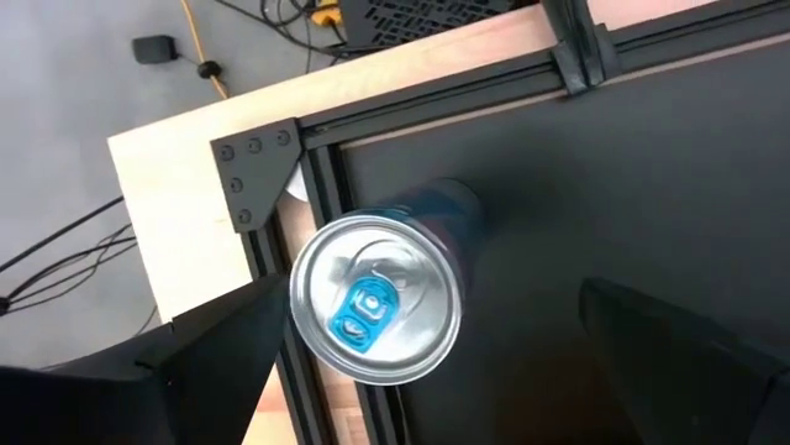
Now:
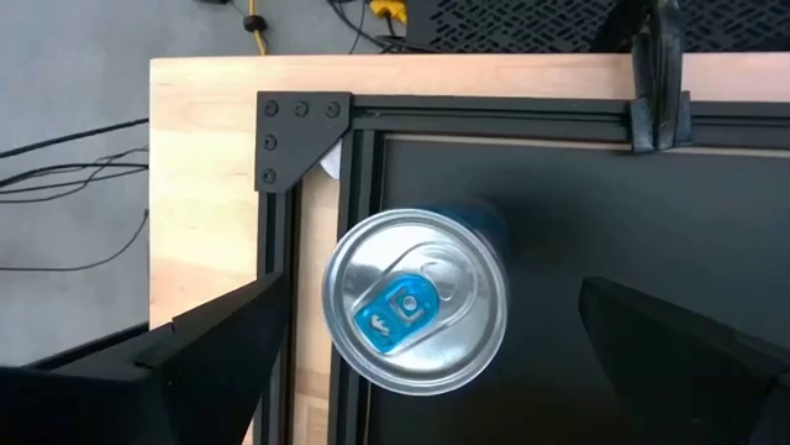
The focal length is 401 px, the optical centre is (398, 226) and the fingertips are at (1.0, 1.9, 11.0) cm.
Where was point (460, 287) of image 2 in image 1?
[413, 276]
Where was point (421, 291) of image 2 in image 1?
[378, 288]
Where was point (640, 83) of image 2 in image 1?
[556, 28]
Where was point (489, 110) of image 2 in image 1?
[426, 95]
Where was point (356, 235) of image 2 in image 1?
[309, 252]
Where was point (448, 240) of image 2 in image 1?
[392, 236]
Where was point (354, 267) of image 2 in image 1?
[317, 281]
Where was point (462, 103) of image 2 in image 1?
[398, 96]
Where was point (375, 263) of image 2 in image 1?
[334, 273]
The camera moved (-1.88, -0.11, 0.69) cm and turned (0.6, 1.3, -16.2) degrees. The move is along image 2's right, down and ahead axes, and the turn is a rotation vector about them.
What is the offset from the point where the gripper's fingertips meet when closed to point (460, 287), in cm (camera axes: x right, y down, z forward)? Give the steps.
Same point in image 1: (413, 276)
Lens distortion: small
With the camera's turn undone = (413, 276) rotated by (-0.6, -1.3, 16.2) degrees = (389, 281)
Parallax in x = 389 - 460 = -71 px
Pixels from centre = 389 - 398 = -9 px
Depth = (focal length · move right - pixels from centre · move ahead) / parallax = (401 · (-1.88) - (-9) · 0.69) / (-71) = (-753.88 - (-6.21)) / (-71) = -747.67 / (-71) = 10.5 cm
Right of the camera = (x - centre x) · depth / focal length = (460 - 398) · 10.5 / 401 = 1.6 cm
Down from the camera = (y - centre y) · depth / focal length = (287 - 226) · 10.5 / 401 = 1.6 cm
Offset = (right, down, depth) - fingertips = (1.6, 1.6, 10.5) - (1.0, 1.9, 11.0) = (0.6, -0.3, -0.5) cm
If I closed now, would that point be between the fingertips? yes
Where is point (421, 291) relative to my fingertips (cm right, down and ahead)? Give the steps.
Same point in image 1: (378, 288)
Lens distortion: small
With the camera's turn undone = (378, 288) rotated by (-0.6, -1.3, 16.2) degrees = (352, 283)
Parallax in x = 352 - 421 = -69 px
Pixels from centre = 352 - 398 = -46 px
Depth = (focal length · move right - pixels from centre · move ahead) / parallax = (401 · (-1.88) - (-46) · 0.69) / (-69) = (-753.88 - (-31.74)) / (-69) = -722.14 / (-69) = 10.5 cm
Right of the camera = (x - centre x) · depth / focal length = (421 - 398) · 10.5 / 401 = 0.6 cm
Down from the camera = (y - centre y) · depth / focal length = (291 - 226) · 10.5 / 401 = 1.7 cm
Offset = (right, down, depth) - fingertips = (0.6, 1.7, 10.5) - (1.0, 1.9, 11.0) = (-0.4, -0.2, -0.5) cm
If I closed now, would that point be between the fingertips? yes
